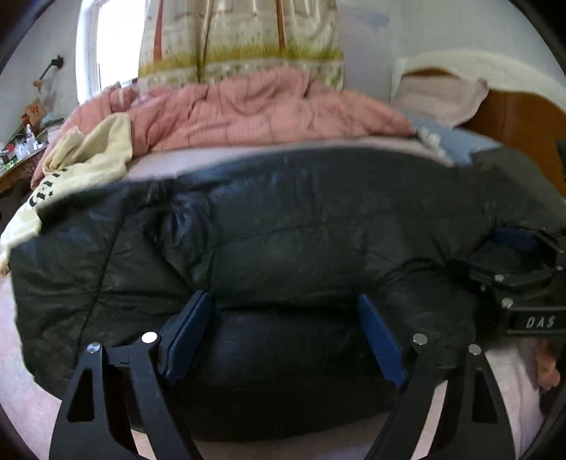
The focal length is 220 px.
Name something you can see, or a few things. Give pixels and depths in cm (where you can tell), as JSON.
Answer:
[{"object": "pink quilt", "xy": [254, 109], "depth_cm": 59.4}, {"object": "black puffer jacket", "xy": [290, 226], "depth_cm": 12.6}, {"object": "cream sweatshirt", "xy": [85, 162]}]

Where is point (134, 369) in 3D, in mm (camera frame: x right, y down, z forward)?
(-43, 39, 44)

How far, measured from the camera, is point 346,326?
0.313 feet

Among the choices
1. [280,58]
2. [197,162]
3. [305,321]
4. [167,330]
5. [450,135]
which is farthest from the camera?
[280,58]

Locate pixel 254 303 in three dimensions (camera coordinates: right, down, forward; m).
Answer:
(-0.014, 0.034, 0.105)

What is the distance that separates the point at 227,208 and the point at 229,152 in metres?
0.39

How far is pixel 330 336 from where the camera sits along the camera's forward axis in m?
0.09

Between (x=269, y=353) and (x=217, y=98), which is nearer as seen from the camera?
(x=269, y=353)

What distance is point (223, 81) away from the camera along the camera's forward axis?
61.7 cm

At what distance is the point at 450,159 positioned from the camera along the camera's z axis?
1.568ft

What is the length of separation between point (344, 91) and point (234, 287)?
72.6 cm

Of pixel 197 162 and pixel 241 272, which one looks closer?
pixel 241 272

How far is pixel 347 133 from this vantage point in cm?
53.2

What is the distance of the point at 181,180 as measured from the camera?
0.16 m

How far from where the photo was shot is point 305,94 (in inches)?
25.87

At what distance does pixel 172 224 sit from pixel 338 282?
0.11 metres

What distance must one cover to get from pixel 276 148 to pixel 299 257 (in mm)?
428

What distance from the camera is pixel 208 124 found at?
51.7 centimetres
